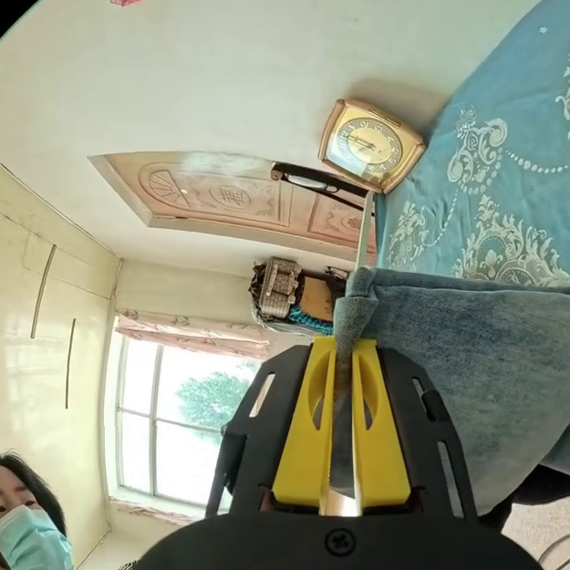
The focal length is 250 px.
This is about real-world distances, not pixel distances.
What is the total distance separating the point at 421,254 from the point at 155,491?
4.367m

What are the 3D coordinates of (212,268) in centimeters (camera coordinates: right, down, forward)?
(-85.7, -21.2, 307.1)

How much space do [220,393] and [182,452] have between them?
1.069 metres

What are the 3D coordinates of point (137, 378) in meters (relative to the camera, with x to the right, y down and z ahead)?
(-2.112, 1.155, 3.161)

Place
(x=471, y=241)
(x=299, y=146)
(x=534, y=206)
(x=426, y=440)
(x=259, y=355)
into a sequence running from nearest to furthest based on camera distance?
(x=426, y=440) → (x=534, y=206) → (x=471, y=241) → (x=299, y=146) → (x=259, y=355)

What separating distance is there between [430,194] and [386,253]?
30.5cm

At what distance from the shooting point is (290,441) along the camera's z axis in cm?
6.5

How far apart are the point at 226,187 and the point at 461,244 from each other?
4.838ft

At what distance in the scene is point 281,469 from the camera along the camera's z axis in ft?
0.187

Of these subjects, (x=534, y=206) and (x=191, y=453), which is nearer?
(x=534, y=206)

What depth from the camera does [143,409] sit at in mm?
3065

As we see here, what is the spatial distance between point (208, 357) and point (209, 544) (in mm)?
3346

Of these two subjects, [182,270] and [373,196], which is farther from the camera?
[182,270]

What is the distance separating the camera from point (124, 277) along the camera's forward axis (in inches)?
124.30

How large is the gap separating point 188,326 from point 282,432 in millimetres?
3126

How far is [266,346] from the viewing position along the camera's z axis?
2940mm

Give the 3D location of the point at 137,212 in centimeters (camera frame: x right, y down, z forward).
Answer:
(-122.1, -63.0, 197.3)

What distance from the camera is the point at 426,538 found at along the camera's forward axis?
0.093 ft

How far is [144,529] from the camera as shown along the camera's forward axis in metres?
2.114

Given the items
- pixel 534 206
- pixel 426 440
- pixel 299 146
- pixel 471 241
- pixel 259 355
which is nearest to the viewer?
pixel 426 440

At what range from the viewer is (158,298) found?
3094 millimetres

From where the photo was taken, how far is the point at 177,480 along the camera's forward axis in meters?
2.823

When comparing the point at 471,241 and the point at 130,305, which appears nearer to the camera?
the point at 471,241
